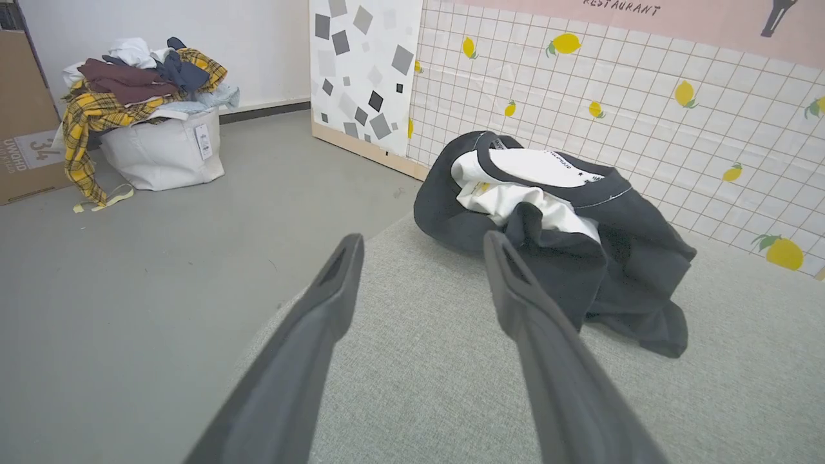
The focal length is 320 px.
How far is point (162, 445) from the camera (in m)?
0.48
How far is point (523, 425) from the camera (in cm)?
20.1
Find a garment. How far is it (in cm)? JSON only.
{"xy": [611, 279], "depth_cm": 27.6}
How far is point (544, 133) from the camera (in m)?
0.98
